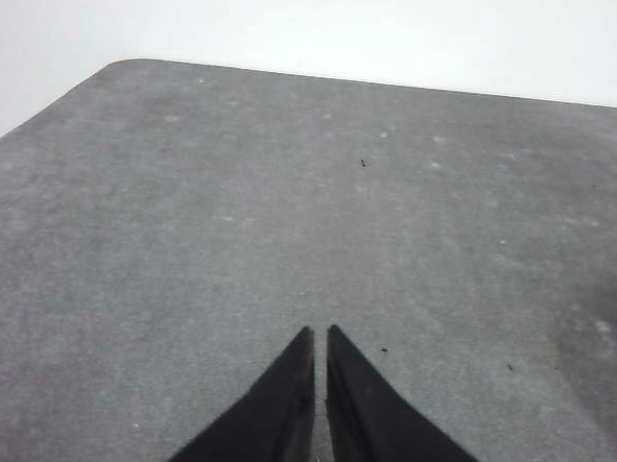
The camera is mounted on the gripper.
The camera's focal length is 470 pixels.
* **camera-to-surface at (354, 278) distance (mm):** 322
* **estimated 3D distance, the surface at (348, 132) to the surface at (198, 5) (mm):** 293
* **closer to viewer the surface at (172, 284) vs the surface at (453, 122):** surface at (172, 284)
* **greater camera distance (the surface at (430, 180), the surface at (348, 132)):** surface at (348, 132)
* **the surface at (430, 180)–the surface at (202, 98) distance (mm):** 301
